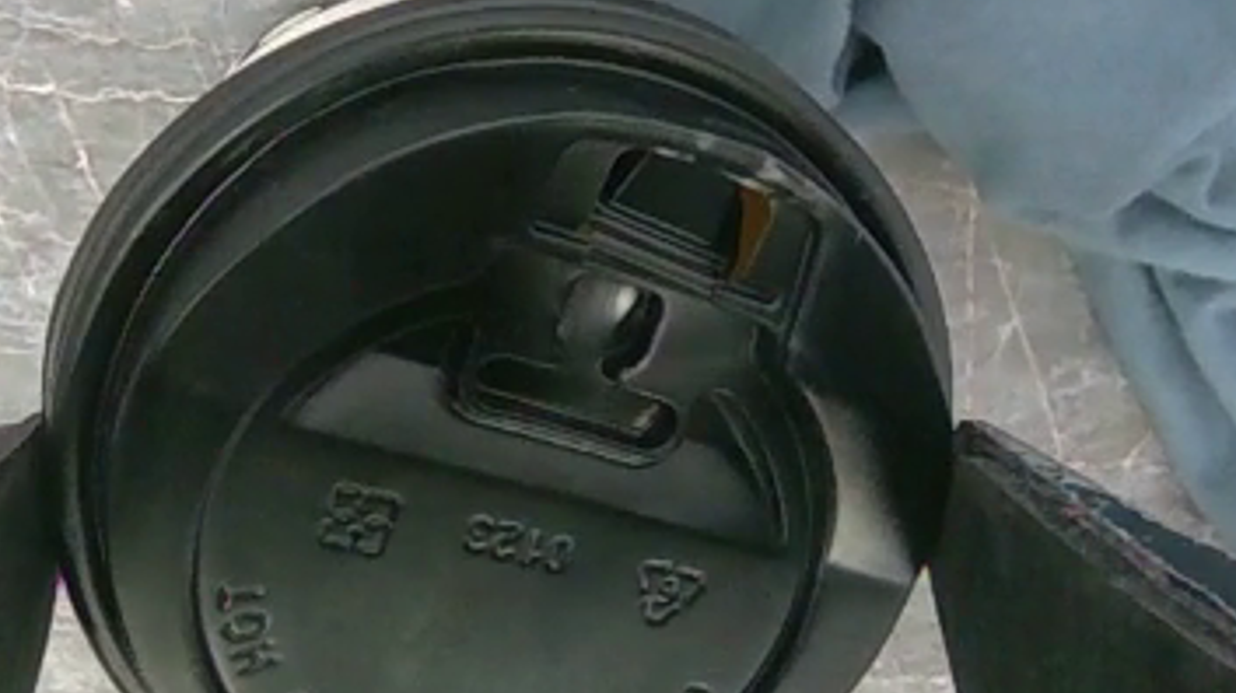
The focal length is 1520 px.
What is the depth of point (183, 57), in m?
0.242
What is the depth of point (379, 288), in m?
0.128
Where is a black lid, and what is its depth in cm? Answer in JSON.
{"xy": [505, 404], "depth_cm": 13.4}
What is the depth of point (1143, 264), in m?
0.278
